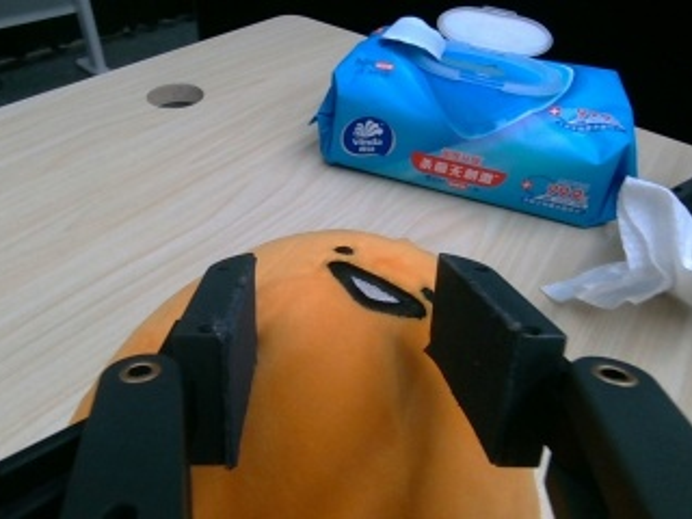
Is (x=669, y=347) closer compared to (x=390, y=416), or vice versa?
(x=390, y=416)

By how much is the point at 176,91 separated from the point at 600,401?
1.400 ft

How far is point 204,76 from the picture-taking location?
0.435 meters

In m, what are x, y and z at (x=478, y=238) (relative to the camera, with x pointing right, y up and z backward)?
(0.083, 0.013, -0.304)

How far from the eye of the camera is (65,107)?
0.373 metres

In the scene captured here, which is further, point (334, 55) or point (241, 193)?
point (334, 55)

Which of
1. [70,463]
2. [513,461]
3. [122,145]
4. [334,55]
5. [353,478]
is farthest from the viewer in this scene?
[334,55]

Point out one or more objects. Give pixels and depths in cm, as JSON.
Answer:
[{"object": "toy", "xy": [338, 366], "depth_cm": 11.7}, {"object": "pack", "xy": [483, 124], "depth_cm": 29.6}, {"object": "wipe", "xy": [686, 249], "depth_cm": 23.7}]

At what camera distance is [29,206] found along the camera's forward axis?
28.1 cm

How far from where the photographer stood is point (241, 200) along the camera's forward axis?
12.11 inches

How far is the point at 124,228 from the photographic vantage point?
0.277 m

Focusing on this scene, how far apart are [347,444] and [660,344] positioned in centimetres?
22.0

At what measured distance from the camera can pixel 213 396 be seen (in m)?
0.071

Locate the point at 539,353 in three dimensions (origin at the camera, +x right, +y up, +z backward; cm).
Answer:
(2.9, -1.4, -7.4)

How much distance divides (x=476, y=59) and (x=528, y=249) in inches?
5.31

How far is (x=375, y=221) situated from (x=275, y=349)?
7.76 inches

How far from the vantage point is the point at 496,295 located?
86 mm

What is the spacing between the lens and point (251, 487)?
9.9cm
